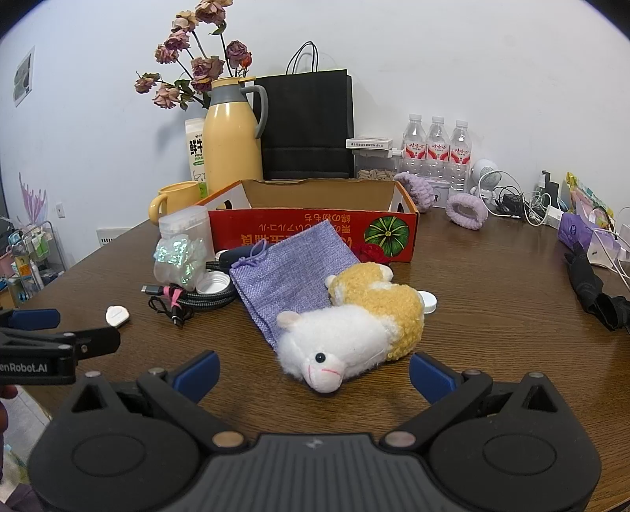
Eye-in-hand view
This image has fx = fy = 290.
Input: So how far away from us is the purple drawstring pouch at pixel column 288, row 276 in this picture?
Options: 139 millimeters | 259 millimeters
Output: 259 millimeters
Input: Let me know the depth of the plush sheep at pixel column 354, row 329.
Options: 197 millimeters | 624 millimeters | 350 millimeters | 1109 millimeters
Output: 197 millimeters
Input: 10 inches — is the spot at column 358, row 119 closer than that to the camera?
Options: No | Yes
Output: No
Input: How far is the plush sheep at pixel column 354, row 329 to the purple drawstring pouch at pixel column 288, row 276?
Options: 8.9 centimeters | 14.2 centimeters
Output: 8.9 centimeters
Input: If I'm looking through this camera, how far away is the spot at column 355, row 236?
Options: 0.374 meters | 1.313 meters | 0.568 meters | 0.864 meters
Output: 0.374 meters
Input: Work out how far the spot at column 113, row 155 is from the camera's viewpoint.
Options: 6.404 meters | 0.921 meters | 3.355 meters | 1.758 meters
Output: 0.921 meters
